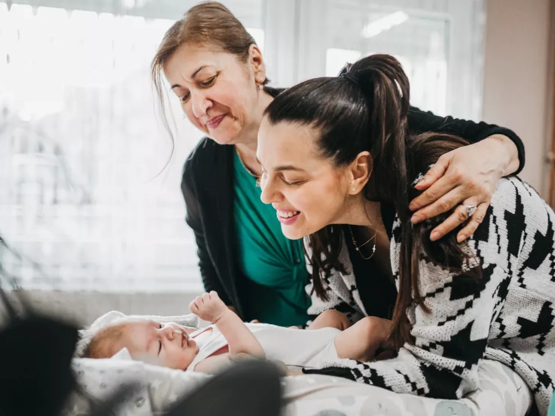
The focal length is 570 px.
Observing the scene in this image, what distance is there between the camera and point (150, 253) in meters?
2.03

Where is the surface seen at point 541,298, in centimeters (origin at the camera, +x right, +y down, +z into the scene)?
(47, 16, 102)

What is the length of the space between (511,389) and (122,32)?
1679 mm

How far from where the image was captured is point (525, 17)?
2688 millimetres

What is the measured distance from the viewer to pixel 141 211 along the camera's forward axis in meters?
2.03

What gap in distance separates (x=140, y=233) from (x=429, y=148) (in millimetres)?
1281

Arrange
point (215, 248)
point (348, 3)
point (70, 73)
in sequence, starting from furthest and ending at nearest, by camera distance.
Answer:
point (348, 3), point (70, 73), point (215, 248)

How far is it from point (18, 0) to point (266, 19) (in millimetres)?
879

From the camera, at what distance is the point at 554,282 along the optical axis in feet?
3.41

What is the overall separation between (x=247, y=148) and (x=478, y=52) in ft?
5.30

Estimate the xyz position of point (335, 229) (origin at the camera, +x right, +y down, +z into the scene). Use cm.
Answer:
(11, 4, 112)

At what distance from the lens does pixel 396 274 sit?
3.16 feet

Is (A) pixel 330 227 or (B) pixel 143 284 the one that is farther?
(B) pixel 143 284

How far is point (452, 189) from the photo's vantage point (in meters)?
0.91

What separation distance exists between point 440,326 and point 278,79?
4.89 ft

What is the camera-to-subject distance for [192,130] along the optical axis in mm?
2085

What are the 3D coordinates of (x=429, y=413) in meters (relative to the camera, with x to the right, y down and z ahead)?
(0.23, 0.31, 0.85)

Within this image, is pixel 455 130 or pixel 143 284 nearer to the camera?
pixel 455 130

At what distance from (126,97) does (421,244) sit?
1.43 metres

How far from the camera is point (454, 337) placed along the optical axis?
2.88 feet

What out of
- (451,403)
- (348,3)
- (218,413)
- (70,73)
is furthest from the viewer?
(348,3)

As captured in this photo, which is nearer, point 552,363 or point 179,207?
point 552,363

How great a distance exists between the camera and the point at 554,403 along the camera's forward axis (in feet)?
2.64
